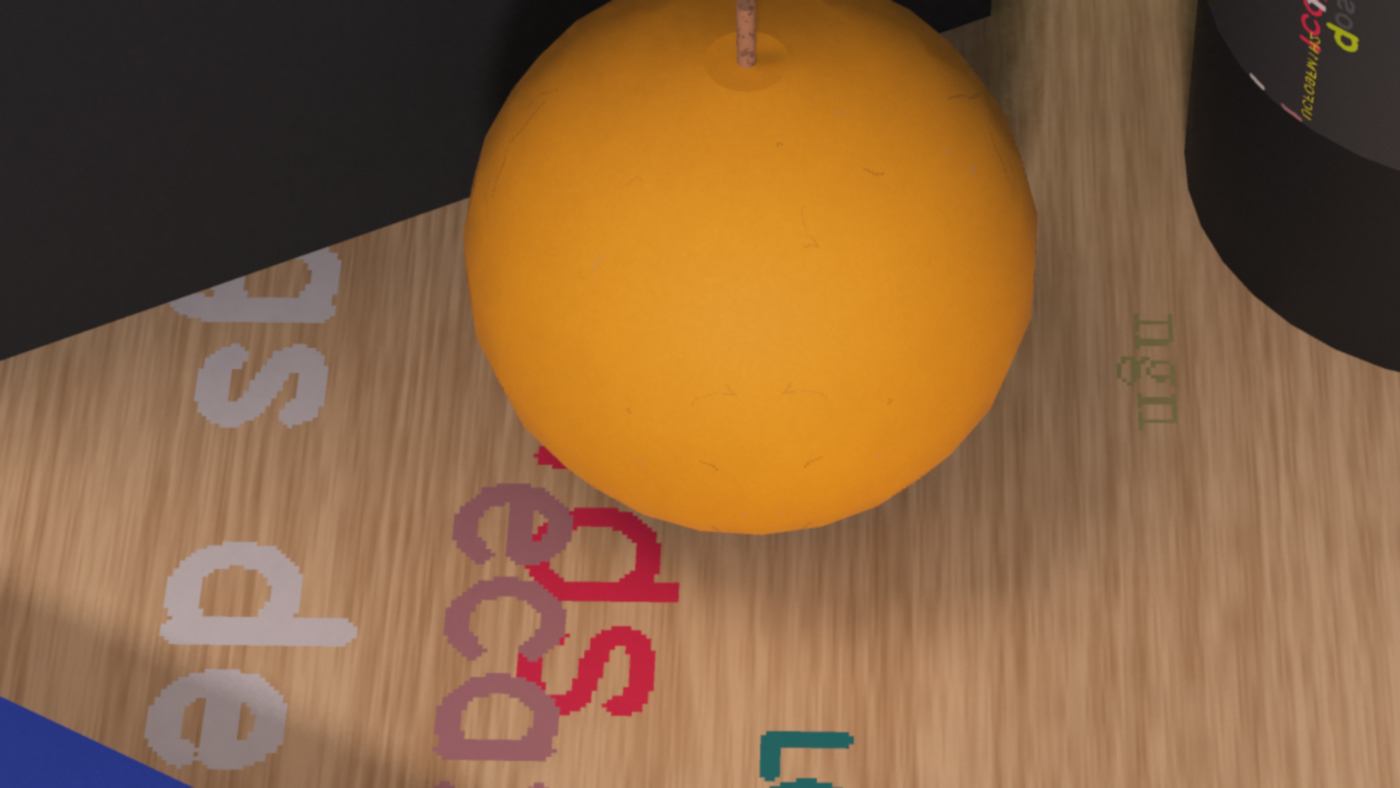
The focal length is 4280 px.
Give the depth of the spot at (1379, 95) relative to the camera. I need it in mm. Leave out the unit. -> 575
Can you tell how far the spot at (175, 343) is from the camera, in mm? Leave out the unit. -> 621
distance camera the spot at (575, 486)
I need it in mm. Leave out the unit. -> 602
